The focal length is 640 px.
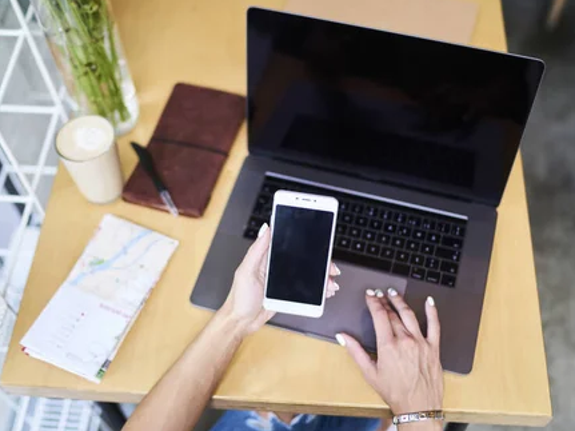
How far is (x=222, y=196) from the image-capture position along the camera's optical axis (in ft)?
3.14

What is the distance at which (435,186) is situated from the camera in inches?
37.0

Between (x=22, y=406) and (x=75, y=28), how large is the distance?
0.62 m

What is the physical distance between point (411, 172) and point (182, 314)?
383 millimetres

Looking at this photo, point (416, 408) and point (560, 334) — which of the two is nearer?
point (416, 408)

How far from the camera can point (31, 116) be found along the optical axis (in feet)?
3.94

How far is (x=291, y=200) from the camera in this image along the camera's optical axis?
0.83 metres

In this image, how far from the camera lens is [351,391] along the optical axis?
0.82 metres

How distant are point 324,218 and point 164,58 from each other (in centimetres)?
45

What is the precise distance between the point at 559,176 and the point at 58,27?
143 centimetres

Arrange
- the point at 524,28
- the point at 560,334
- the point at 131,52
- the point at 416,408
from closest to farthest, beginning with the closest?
the point at 416,408 < the point at 131,52 < the point at 560,334 < the point at 524,28

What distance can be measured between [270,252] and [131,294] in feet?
0.69

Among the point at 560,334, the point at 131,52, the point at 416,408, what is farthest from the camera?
the point at 560,334

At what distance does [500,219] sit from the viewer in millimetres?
943

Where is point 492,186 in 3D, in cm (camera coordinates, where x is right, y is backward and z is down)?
(29, -91, -4)

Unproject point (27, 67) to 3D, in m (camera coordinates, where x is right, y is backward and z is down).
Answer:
(-0.47, -1.16, -0.27)

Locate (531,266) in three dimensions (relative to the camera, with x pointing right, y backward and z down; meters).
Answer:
(0.34, -0.91, 0.07)

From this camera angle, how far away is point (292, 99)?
0.90m

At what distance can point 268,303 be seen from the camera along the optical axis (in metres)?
0.81

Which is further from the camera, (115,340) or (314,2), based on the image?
(314,2)

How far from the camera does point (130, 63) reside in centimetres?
108

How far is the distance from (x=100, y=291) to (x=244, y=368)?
8.9 inches

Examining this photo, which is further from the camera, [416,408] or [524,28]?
[524,28]
